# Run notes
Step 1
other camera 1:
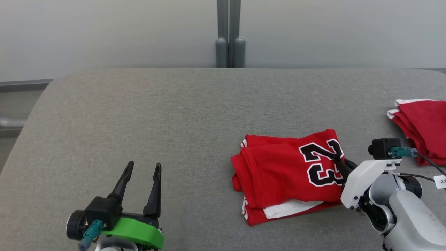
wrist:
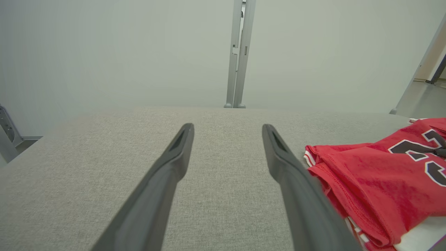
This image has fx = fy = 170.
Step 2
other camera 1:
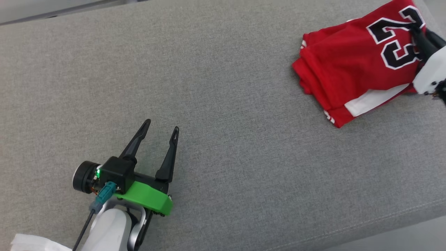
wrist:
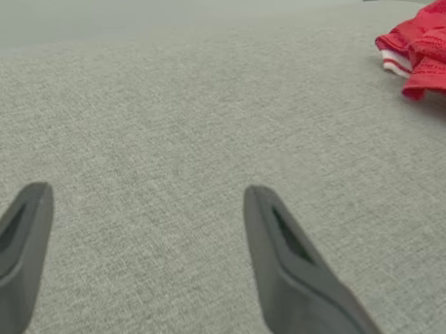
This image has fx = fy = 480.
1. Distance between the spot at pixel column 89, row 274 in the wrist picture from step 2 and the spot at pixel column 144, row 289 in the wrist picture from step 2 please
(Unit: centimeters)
2.1 cm
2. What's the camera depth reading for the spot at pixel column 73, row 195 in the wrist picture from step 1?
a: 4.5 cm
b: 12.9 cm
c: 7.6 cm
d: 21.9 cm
d
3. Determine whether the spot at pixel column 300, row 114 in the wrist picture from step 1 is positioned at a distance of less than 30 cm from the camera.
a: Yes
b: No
b
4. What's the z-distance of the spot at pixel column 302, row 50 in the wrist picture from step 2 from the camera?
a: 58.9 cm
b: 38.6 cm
b
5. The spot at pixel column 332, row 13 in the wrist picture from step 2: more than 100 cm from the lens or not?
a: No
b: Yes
a
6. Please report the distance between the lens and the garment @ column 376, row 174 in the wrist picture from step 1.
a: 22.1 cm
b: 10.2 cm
a
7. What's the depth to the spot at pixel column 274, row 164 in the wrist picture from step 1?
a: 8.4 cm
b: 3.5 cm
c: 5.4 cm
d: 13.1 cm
a
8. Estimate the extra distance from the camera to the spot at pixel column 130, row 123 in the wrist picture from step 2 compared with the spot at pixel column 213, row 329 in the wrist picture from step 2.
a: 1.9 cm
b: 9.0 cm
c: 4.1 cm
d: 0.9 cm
b
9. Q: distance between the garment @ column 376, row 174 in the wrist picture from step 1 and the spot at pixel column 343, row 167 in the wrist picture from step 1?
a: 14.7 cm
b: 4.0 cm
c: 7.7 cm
b
